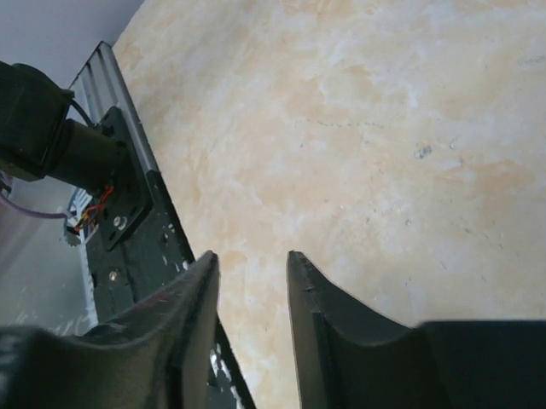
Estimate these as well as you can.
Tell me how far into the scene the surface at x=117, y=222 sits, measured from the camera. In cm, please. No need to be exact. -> 34
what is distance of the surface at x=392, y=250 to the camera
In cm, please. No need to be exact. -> 19
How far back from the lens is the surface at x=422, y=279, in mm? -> 178
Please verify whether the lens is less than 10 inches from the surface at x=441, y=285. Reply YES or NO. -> YES
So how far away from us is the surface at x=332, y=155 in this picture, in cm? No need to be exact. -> 24
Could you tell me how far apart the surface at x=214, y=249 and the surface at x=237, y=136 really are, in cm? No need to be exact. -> 9
